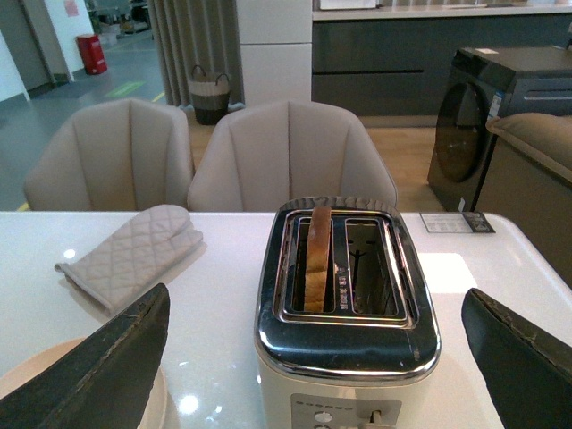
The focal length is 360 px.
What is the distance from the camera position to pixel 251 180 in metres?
0.914

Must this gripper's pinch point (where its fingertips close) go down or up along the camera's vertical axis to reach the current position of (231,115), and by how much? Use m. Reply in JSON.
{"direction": "up", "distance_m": 0.283}

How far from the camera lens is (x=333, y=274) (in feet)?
1.114

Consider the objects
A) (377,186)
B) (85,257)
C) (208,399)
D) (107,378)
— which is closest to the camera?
(107,378)

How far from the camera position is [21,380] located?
16.99 inches

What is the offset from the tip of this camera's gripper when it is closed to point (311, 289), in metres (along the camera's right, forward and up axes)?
(0.015, 0.218, -0.040)

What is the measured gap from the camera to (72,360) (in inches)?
2.72

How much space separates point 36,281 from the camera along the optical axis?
61.6 centimetres

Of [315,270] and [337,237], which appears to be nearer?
[315,270]

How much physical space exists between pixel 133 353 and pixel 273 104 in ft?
2.961

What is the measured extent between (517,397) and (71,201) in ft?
3.639

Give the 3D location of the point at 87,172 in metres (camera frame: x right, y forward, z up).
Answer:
(-0.556, 0.987, 0.130)

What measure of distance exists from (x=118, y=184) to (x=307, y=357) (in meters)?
0.911

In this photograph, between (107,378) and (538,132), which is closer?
(107,378)

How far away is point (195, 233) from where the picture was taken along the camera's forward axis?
26.94 inches

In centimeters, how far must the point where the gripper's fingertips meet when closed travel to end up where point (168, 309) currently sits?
4.2

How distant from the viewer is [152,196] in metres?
0.986

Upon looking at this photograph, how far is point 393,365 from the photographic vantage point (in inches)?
10.32

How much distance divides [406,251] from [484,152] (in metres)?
1.620

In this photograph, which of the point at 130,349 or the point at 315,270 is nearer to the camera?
the point at 130,349

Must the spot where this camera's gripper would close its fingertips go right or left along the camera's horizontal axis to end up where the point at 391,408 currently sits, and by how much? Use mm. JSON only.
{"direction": "right", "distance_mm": 74}

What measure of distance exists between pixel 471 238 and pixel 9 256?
2.949 feet

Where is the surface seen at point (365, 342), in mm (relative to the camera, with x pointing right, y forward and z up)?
(62, 274, -96)

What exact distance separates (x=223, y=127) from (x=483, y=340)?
859mm

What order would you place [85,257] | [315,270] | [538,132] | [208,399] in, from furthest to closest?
[538,132]
[85,257]
[208,399]
[315,270]

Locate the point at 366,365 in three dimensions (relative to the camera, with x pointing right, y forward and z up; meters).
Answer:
(0.060, 0.262, -0.108)

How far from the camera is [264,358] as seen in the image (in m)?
0.275
